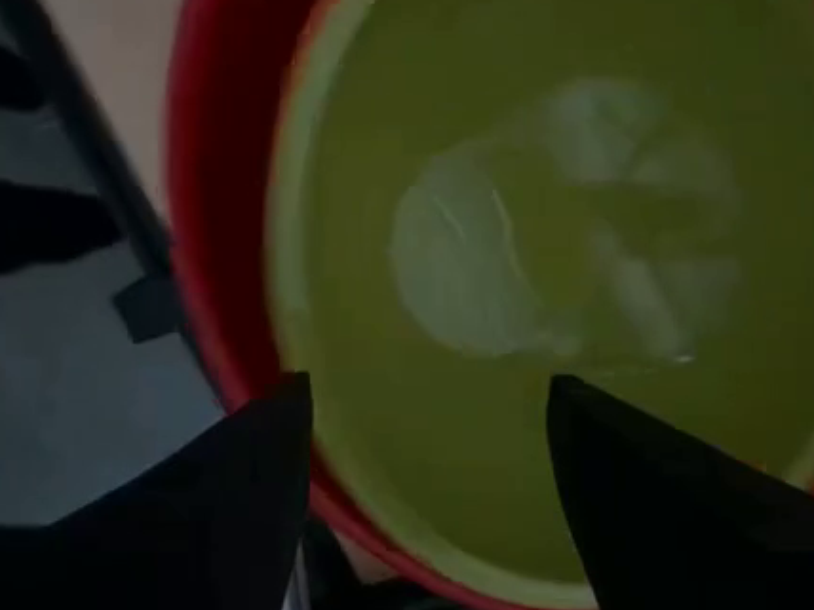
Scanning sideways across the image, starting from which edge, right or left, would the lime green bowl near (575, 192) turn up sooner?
right
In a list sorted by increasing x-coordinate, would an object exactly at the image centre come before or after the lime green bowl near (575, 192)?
before
